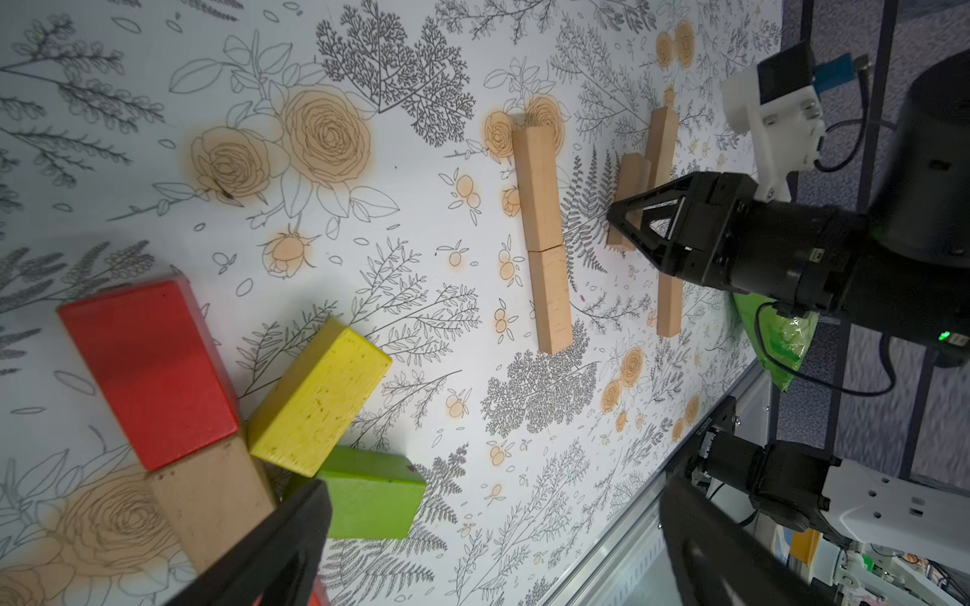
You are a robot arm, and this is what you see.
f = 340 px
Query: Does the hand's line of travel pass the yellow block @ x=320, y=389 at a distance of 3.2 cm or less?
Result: No
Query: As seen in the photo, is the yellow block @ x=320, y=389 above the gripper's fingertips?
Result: Yes
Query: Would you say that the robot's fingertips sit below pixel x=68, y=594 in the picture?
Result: No
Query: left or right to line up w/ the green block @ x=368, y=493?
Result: Left
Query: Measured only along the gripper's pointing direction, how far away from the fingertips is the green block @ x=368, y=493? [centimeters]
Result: 4.7 cm
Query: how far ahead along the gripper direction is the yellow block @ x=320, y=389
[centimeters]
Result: 5.3 cm
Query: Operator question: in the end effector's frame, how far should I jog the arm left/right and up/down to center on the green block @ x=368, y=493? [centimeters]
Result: 6.0 cm to the left, 6.6 cm down
